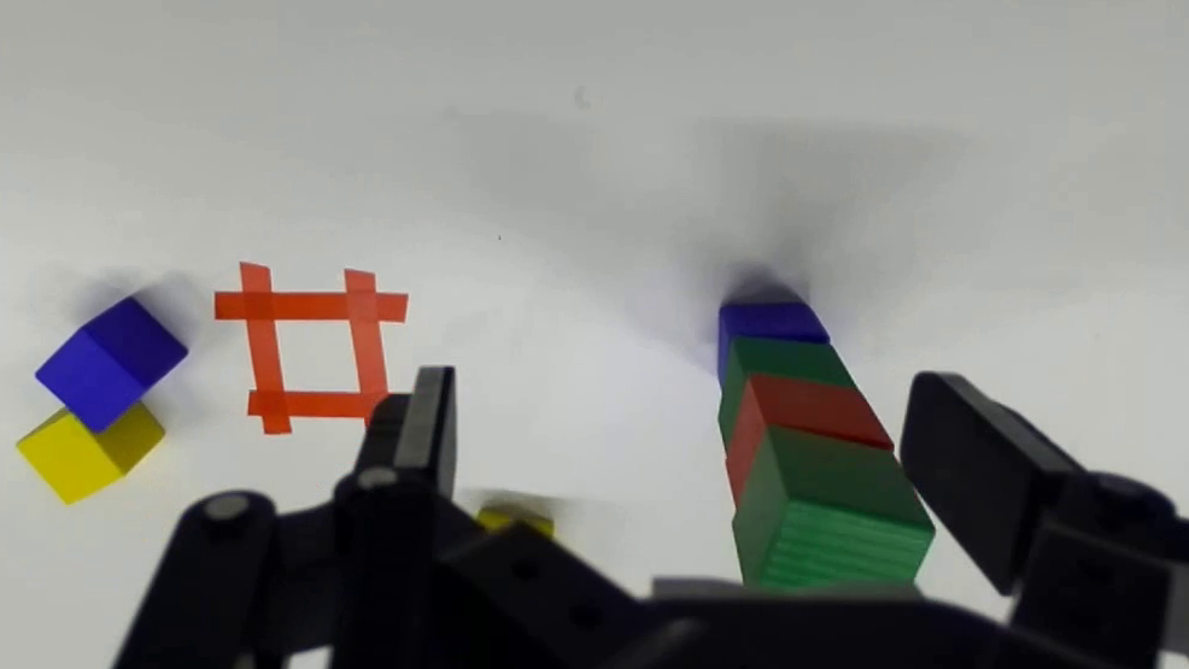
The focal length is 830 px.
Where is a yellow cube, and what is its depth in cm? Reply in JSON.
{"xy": [80, 458], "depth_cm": 48.8}
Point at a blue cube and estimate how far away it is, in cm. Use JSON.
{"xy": [123, 350], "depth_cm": 46.9}
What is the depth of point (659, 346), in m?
0.475
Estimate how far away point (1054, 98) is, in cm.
40.6
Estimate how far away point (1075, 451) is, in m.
0.471
